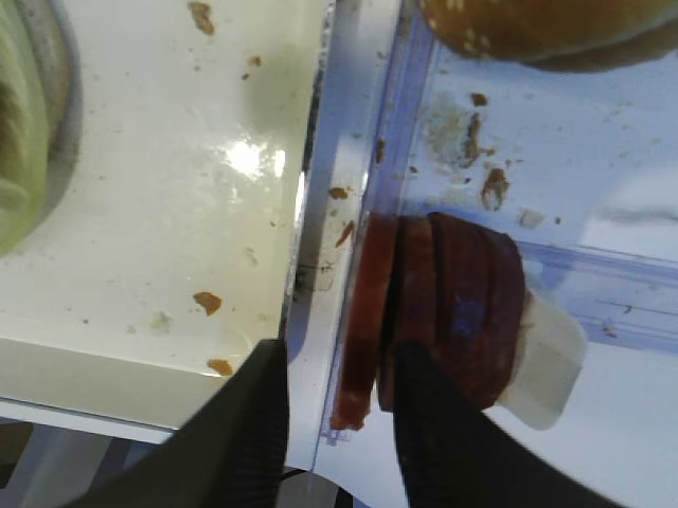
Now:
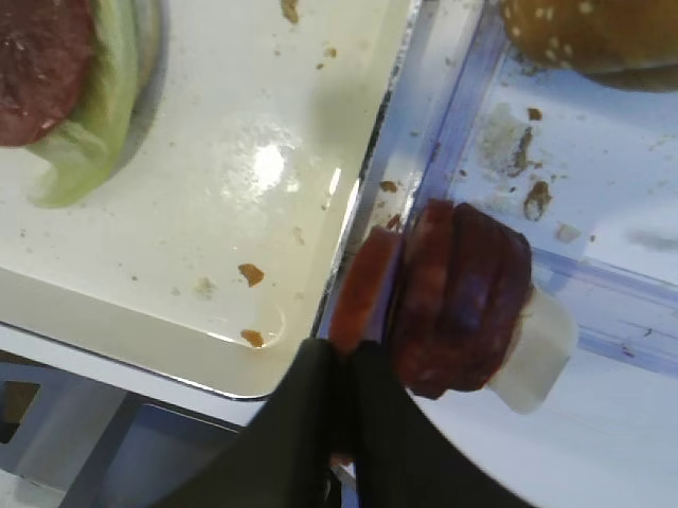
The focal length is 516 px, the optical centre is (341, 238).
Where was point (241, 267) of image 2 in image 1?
[196, 296]
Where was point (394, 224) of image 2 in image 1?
[350, 232]
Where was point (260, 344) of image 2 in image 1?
[229, 372]
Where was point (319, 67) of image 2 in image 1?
[244, 77]
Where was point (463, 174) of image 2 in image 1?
[414, 170]
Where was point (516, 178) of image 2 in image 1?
[469, 168]
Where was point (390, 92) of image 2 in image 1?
[317, 99]
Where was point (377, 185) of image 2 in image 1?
[326, 193]
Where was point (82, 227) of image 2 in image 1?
[22, 275]
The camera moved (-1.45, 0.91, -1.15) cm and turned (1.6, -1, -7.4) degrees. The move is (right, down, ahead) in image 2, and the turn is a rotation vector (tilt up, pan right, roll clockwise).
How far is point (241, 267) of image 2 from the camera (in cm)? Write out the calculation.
Match in image 1: (196, 296)
Lens distortion: small
With the camera's turn undone = (196, 296) rotated by (-1.6, 1, 7.4) degrees = (198, 292)
Parallax in x = 198 - 241 = -43 px
Pixels from centre = 198 - 341 = -143 px
Depth = (focal length * move right - pixels from centre * move ahead) / parallax = (516 * (-1.45) - (-143) * (-1.15)) / (-43) = (-748.2 - 164.45) / (-43) = -912.65 / (-43) = 21.2 cm
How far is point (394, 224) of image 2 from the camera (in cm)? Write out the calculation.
Match in image 1: (350, 232)
Lens distortion: small
With the camera's turn undone = (350, 232) rotated by (-1.6, 1, 7.4) degrees = (359, 248)
Parallax in x = 359 - 394 = -35 px
Pixels from centre = 359 - 341 = 18 px
Depth = (focal length * move right - pixels from centre * move ahead) / parallax = (516 * (-1.45) - 18 * (-1.15)) / (-35) = (-748.2 - (-20.7)) / (-35) = -727.5 / (-35) = 20.8 cm
